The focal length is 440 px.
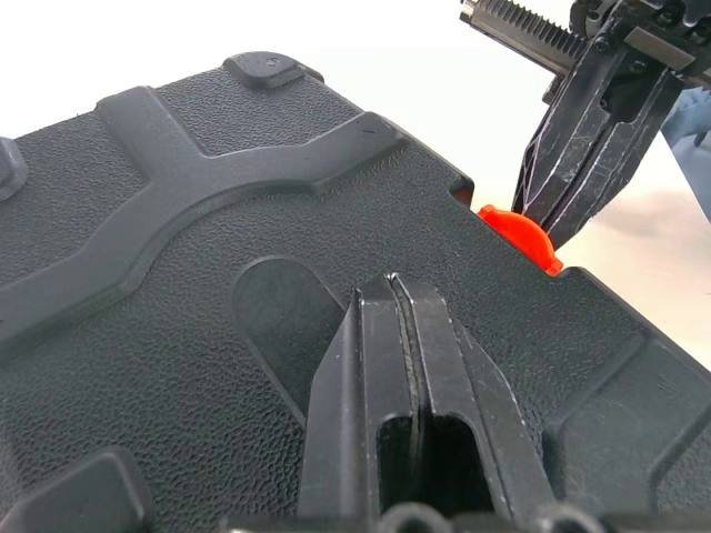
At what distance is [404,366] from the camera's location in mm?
64

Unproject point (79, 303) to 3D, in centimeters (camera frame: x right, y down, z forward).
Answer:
(-6.1, 0.8, 9.8)

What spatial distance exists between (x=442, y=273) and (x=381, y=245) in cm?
1.7

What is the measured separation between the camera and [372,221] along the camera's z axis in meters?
0.119

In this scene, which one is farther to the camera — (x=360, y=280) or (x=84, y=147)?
(x=84, y=147)

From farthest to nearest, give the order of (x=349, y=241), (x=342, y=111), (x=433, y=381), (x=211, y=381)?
(x=342, y=111), (x=349, y=241), (x=211, y=381), (x=433, y=381)

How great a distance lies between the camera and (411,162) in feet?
0.436

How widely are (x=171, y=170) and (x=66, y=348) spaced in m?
0.056

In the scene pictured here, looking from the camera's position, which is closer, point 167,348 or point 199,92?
point 167,348

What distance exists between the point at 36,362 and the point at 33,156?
0.251 ft

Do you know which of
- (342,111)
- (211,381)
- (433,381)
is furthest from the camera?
(342,111)

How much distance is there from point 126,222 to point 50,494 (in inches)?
2.50

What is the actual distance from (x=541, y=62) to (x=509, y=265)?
0.290 ft

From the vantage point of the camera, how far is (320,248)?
11.3cm

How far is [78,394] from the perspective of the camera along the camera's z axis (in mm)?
88

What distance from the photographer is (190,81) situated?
0.157 metres

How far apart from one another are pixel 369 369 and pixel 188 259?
6.4 centimetres

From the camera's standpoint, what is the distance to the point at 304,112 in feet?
0.484

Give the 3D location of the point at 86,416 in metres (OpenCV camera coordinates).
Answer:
(-0.052, 0.029, 0.085)

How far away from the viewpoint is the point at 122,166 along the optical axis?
0.425ft

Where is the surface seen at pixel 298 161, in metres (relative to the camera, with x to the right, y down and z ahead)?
(-0.016, -0.031, 0.128)

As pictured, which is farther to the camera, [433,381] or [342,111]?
[342,111]

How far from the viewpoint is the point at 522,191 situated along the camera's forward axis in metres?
0.129
